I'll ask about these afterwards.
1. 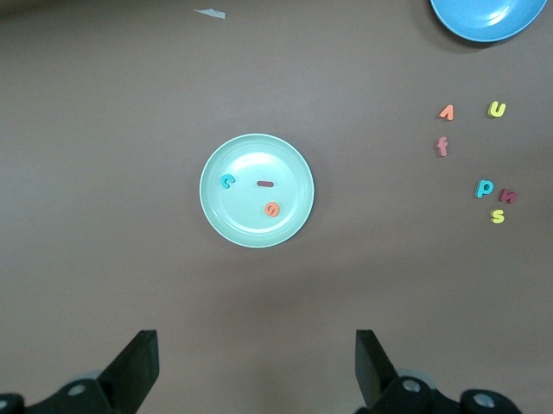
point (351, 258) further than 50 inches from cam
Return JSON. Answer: {"result": false}
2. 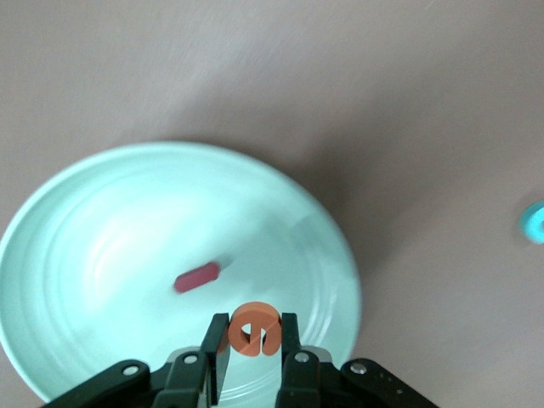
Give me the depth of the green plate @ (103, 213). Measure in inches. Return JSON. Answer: {"result_in": 7.0}
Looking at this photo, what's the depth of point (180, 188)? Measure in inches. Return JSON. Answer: {"result_in": 6.9}
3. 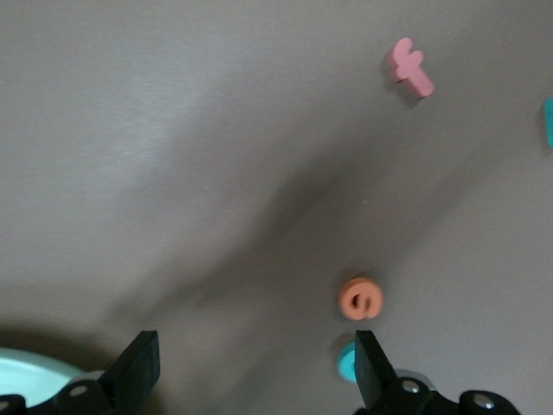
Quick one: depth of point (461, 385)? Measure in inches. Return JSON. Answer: {"result_in": 9.3}
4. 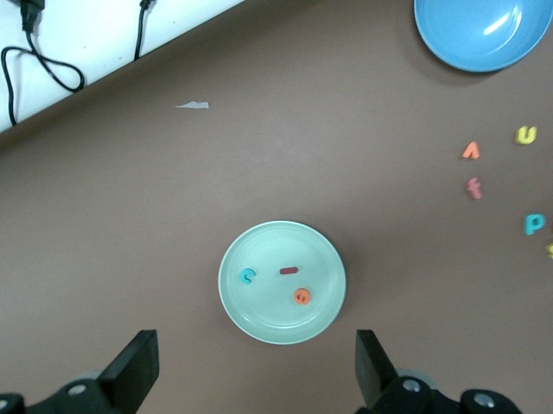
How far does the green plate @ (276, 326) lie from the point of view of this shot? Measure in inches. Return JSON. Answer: {"result_in": 21.2}
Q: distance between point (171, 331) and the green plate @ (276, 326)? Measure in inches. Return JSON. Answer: {"result_in": 7.0}
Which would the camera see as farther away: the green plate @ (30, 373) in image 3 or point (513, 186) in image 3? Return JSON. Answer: {"result": "point (513, 186) in image 3"}
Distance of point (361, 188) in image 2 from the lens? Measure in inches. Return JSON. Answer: {"result_in": 7.6}
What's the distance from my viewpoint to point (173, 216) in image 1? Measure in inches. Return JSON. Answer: {"result_in": 23.9}
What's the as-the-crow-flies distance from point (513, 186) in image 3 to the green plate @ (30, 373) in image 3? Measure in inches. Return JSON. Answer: {"result_in": 11.8}
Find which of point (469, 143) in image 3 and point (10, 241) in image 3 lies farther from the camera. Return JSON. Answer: {"result": "point (469, 143) in image 3"}
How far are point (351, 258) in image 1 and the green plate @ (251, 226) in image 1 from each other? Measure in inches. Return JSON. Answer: {"result_in": 7.6}
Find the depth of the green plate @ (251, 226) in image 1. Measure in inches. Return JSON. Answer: {"result_in": 23.7}
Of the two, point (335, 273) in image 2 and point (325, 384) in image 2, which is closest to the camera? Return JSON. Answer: {"result": "point (325, 384) in image 2"}
